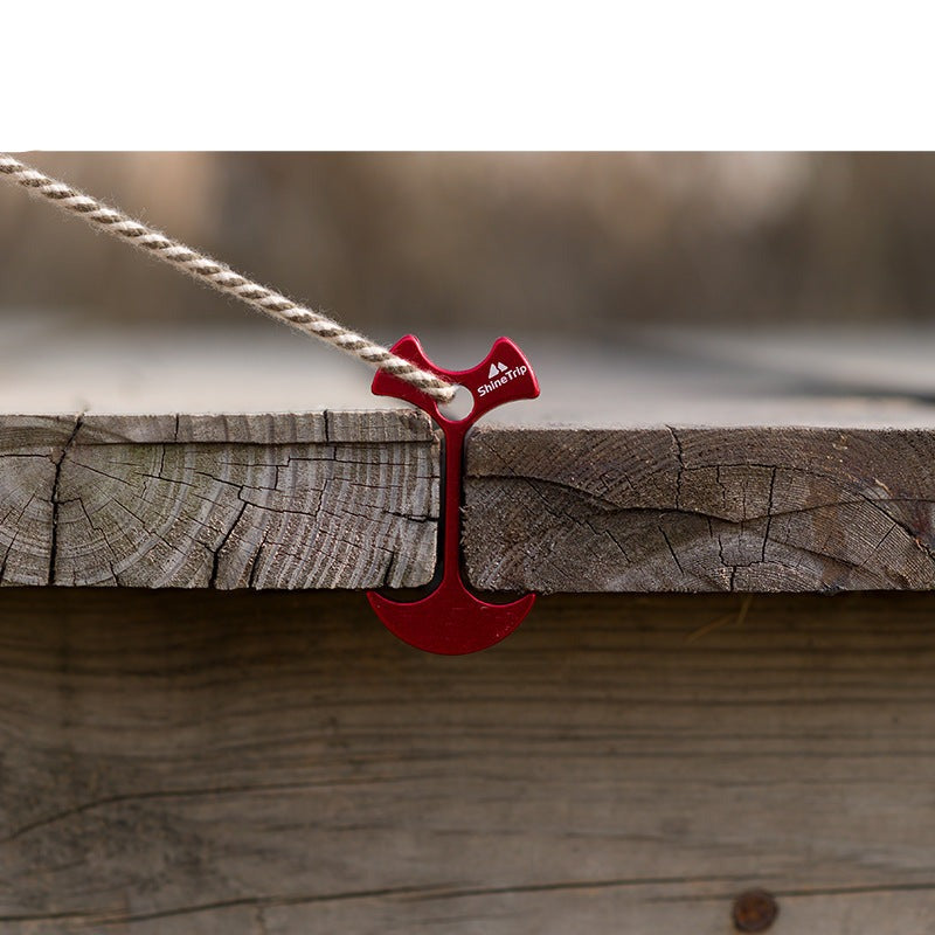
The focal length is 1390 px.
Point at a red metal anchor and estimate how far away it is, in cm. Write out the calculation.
Pixel: (451, 596)
Edges: (447, 655), (498, 339)
Apparent size = sqrt((498 - 447)^2 + (655 - 339)^2) = 320 px
Real size: about 6.6 cm
Distance from the camera = focal length * real size / apparent size = 1390 * 6.6 / 320 = 28.7 cm
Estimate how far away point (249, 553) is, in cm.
27.3
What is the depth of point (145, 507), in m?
0.27
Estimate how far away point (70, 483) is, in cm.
27.1
